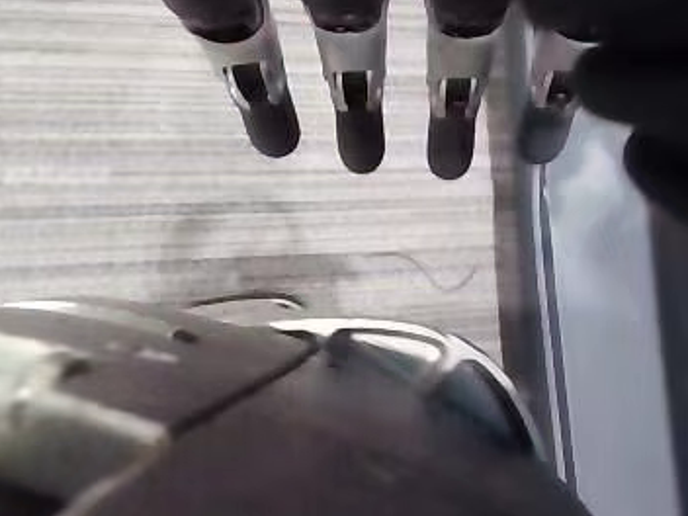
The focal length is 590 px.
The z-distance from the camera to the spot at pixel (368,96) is 6 in.
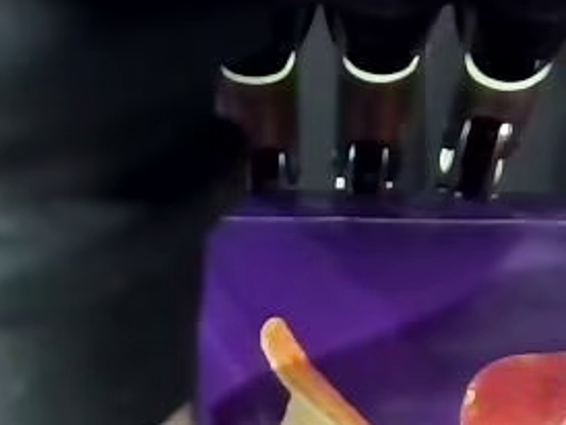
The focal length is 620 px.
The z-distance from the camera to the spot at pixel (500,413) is 3 in.
